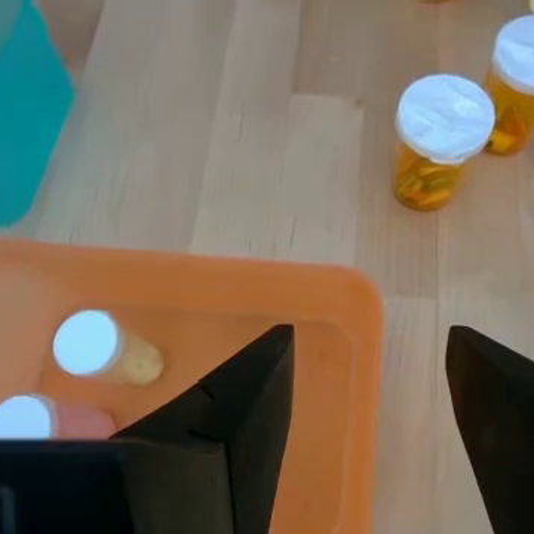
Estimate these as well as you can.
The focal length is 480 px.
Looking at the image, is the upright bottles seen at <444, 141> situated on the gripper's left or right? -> right
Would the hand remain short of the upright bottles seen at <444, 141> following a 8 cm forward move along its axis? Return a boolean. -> true
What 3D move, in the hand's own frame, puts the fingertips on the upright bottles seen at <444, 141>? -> right: 44 mm, up: 36 mm, forward: 135 mm
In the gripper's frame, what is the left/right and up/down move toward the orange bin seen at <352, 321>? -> right: 3 mm, down: 58 mm
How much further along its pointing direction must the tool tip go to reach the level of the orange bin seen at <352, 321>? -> 137 mm
